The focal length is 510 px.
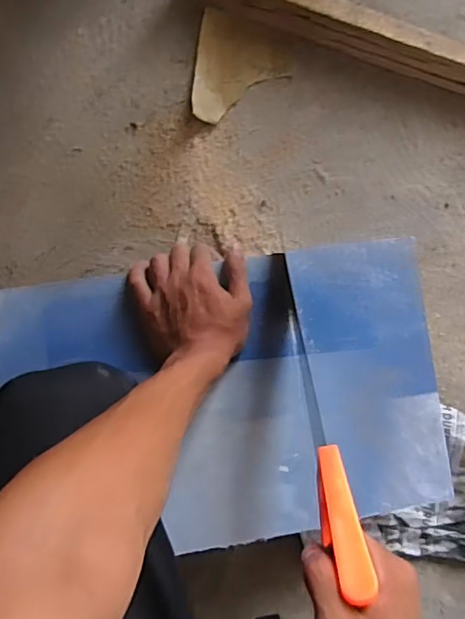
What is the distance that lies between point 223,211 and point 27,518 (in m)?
0.42

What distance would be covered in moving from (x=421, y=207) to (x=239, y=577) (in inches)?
19.34

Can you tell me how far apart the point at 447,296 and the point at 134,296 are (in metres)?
0.37

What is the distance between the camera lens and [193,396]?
41.2 centimetres

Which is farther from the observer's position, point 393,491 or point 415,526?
point 415,526

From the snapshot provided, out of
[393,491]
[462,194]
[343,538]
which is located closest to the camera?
[343,538]

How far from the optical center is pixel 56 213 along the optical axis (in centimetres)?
60.7

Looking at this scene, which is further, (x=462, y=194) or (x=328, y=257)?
(x=462, y=194)

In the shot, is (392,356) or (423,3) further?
(423,3)

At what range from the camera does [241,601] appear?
619mm

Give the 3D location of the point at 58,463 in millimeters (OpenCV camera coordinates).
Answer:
(-87, 79, 283)

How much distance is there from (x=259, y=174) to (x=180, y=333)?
23.5cm

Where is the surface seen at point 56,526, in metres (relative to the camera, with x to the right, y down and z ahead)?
(-0.079, 0.099, 0.254)

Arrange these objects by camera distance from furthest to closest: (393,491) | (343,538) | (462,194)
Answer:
(462,194) → (393,491) → (343,538)

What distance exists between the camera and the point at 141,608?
38.8 cm

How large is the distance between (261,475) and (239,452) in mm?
32

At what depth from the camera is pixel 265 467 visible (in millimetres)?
514

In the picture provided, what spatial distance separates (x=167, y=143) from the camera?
23.74 inches

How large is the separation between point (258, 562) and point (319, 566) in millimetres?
330

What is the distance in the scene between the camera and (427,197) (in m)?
0.60

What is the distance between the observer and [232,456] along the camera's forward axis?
514 mm

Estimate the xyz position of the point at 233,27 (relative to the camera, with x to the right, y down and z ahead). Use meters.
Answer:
(0.003, -0.334, 0.591)

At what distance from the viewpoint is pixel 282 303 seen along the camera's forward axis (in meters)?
0.51
